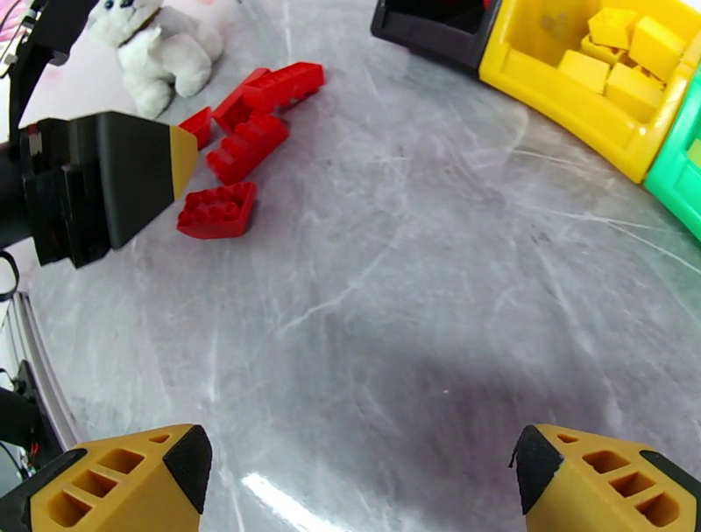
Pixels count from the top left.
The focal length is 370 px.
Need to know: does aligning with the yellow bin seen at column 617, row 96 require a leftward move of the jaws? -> No.
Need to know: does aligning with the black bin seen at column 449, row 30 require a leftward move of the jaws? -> No.
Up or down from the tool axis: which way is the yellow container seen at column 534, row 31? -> Up.
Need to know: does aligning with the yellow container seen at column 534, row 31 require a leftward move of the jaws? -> No.
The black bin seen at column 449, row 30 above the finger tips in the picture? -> Yes.
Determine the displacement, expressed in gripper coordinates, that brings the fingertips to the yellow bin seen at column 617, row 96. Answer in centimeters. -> Right 15.4 cm / up 10.4 cm / forward 13.3 cm.
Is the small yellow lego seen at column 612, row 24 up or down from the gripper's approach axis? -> Up.
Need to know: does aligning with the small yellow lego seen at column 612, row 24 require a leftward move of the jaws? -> No.
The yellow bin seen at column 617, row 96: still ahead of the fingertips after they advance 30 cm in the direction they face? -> No.
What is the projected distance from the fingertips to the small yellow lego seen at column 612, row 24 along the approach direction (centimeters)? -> 17.1 cm.
